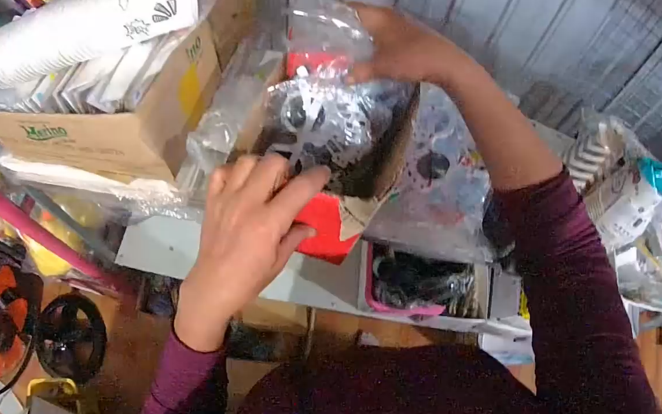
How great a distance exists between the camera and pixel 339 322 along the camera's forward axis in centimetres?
147.9

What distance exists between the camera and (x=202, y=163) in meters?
0.384

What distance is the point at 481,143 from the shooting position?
30.9 cm

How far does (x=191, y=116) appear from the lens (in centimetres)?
36.9

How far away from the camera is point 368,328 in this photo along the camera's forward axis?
1430 millimetres

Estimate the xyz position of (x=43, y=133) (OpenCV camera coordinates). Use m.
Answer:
(-0.303, -0.090, 0.284)

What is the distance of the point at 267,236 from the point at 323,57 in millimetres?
194

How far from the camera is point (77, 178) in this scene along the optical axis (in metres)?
0.375

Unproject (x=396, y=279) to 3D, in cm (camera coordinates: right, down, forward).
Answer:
(12.5, 13.5, 65.8)

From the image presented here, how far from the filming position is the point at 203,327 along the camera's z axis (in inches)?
10.85

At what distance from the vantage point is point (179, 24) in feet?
0.855

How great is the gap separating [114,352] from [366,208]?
1.442 metres

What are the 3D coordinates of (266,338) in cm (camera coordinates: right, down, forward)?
(-19.2, 39.6, 101.0)

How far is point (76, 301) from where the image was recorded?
122.5 centimetres
